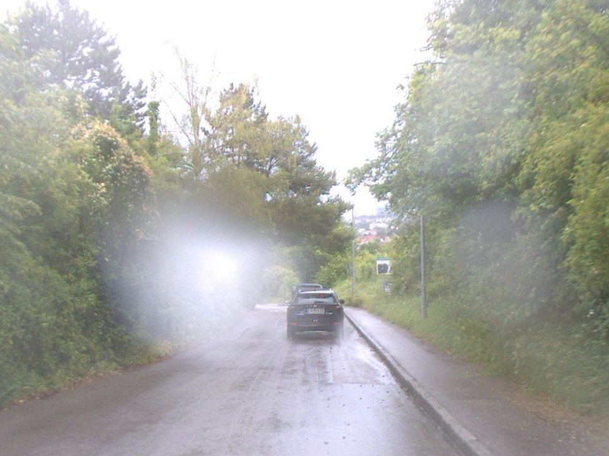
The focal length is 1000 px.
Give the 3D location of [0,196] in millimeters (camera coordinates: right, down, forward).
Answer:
(-4106, -398, 13749)

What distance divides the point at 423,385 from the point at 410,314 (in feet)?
58.2

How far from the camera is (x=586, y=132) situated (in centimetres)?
1049

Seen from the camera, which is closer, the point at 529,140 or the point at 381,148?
the point at 529,140

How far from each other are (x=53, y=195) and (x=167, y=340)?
8765mm

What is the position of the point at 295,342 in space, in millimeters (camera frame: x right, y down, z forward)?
(-270, 3243, 29628)

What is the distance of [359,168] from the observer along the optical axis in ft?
78.6

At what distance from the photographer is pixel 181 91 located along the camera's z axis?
39844 mm

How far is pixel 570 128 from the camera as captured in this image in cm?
1061

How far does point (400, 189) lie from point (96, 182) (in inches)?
376

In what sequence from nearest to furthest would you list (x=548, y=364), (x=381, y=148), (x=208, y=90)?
(x=548, y=364), (x=381, y=148), (x=208, y=90)

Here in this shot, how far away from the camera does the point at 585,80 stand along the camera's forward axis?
12.9m

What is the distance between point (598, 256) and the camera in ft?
28.1

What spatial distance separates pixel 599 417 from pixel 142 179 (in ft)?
31.5

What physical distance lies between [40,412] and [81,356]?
4.16m

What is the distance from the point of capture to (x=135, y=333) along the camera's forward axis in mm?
18730

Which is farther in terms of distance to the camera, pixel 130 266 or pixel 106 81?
pixel 106 81

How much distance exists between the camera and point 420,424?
11.8m

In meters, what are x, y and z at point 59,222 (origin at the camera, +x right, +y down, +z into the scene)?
(-3.75, -0.08, 15.53)

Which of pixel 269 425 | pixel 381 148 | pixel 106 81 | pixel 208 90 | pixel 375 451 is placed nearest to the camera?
pixel 375 451

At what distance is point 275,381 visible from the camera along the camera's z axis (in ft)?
54.5

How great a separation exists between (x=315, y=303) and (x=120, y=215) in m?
12.6
